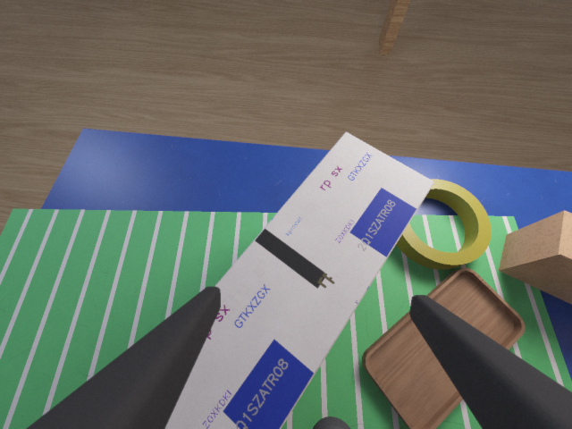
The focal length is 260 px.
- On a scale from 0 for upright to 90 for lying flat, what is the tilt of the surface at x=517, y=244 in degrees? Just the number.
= 0
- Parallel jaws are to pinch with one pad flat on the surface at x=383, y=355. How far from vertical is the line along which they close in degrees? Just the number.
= 0
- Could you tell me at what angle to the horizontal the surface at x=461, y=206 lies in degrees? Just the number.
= 90
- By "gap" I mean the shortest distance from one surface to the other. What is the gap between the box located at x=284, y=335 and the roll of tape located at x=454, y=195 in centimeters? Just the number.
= 2
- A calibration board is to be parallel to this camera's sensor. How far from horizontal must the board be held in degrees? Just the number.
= 23
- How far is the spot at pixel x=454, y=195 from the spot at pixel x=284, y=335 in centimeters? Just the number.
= 27
